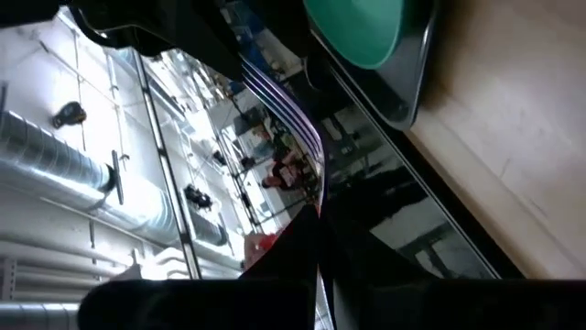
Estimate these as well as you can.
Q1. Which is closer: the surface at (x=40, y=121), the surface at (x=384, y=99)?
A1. The surface at (x=384, y=99).

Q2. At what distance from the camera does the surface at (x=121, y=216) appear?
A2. 291 cm.

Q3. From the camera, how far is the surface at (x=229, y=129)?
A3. 453 cm.

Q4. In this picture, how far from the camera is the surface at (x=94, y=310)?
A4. 4 cm.

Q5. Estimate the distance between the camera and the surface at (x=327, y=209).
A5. 10 cm.

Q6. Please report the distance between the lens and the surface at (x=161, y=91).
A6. 473 cm.

